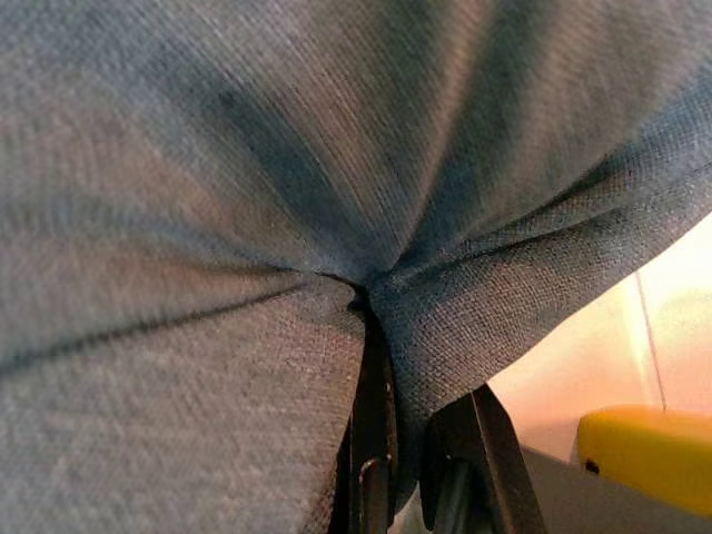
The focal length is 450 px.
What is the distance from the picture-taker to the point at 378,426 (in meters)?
0.072

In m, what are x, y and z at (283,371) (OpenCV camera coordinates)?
(-0.012, 0.017, 0.071)

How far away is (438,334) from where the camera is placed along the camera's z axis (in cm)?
7.9

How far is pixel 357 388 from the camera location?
7.4 cm

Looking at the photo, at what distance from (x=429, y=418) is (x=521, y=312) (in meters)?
0.025

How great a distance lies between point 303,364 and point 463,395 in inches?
1.04

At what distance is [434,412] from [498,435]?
0.40 inches

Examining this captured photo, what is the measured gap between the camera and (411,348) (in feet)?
0.250

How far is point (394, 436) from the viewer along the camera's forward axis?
7.3 cm

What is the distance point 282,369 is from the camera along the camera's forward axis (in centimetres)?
7.1

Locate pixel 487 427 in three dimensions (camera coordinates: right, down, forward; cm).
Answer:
(2.0, 2.5, 6.9)

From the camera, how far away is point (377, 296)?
3.19 inches

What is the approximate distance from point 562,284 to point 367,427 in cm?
4.2

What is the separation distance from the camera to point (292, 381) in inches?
2.70

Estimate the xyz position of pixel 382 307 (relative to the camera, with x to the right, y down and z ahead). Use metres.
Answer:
(0.005, 0.008, 0.083)

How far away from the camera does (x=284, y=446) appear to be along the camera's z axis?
6.1cm

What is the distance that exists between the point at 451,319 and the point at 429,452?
2.3 centimetres
